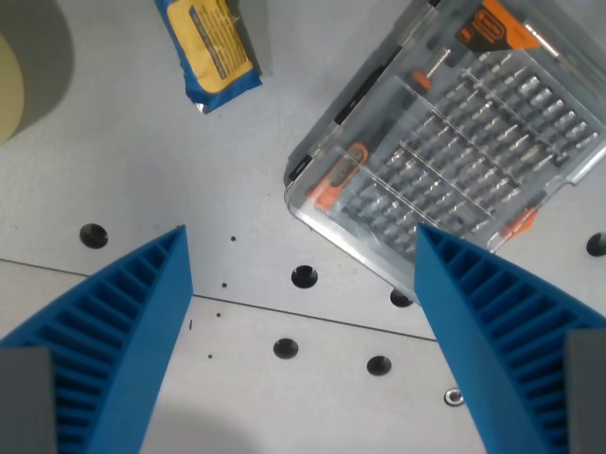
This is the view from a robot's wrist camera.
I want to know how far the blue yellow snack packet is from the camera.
About 11.9 inches from the camera.
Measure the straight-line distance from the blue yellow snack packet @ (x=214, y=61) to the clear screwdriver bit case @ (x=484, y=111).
They're about 6.0 inches apart.
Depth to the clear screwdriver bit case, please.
The camera is 12.8 inches from the clear screwdriver bit case.
